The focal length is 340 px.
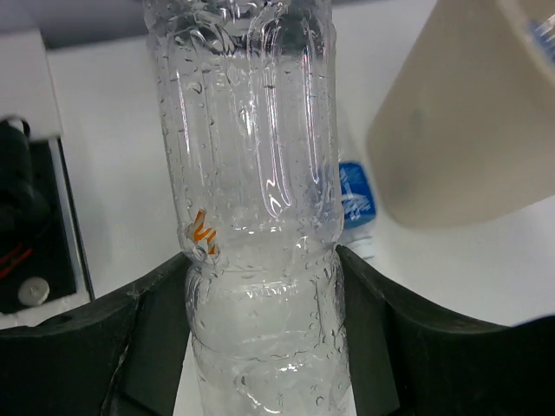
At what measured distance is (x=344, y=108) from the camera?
1.644ft

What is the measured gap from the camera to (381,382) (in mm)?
84

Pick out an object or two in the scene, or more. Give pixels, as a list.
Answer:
- clear unlabelled bottle (251, 173)

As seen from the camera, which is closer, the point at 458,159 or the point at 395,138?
the point at 458,159

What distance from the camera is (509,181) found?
0.297 meters

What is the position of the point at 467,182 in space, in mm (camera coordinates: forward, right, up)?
(320, 178, 26)

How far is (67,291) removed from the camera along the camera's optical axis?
1.157ft

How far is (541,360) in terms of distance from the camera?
0.037 metres

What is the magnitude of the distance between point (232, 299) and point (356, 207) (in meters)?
0.277

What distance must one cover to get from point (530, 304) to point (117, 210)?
522mm

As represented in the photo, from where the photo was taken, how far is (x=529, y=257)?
1.494 ft

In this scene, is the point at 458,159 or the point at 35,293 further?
the point at 35,293

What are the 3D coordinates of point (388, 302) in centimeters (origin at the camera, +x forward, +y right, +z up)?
(8.4, 2.7, -2.3)

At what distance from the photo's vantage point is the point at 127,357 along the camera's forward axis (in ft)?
0.263

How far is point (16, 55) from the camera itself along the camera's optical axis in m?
0.451

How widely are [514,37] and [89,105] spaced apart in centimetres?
46.0

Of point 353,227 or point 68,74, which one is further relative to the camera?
point 68,74

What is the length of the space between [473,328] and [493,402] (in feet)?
0.064
